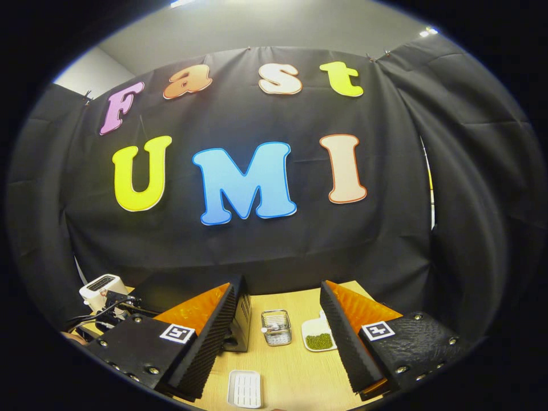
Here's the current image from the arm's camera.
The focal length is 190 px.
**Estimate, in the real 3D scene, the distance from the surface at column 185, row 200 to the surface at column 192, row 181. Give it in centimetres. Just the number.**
8.4

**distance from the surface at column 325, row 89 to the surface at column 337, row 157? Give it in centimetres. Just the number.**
38.0

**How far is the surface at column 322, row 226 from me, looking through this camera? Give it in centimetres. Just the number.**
64.0

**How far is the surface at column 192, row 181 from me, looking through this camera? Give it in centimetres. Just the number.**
60.9

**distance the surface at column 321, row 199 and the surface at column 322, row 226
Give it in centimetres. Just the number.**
11.1

